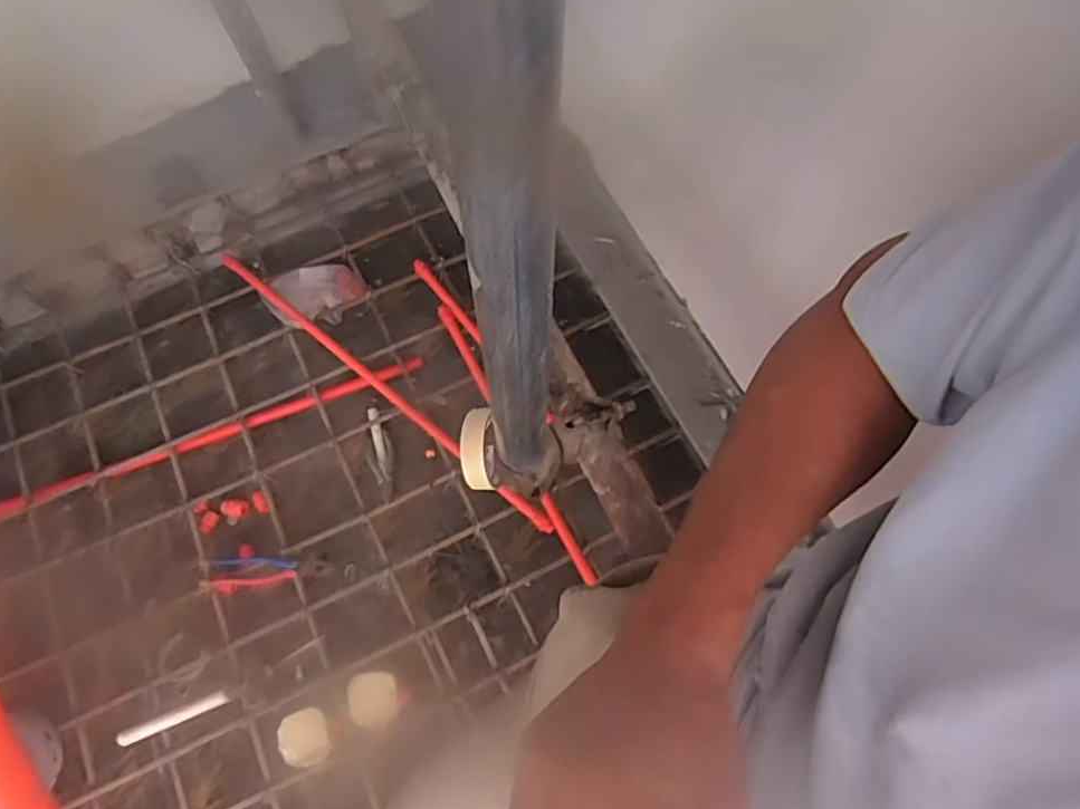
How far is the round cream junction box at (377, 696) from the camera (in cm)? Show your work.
Endpoints: (373, 670), (373, 729)
Actual size ≈ 10.8 cm
Apparent size = 729 - 670 = 59 px
Focal length ≈ 690 px
Depth = focal length × actual size / apparent size = 690 × 10.8 / 59 = 126.3 cm
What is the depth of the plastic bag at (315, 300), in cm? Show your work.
Endpoints: (263, 302), (366, 288)
Actual size ≈ 22.8 cm
Apparent size = √((366 - 263)² + (302 - 288)²) = 104 px
Depth = focal length × actual size / apparent size = 690 × 22.8 / 104 = 151.3 cm
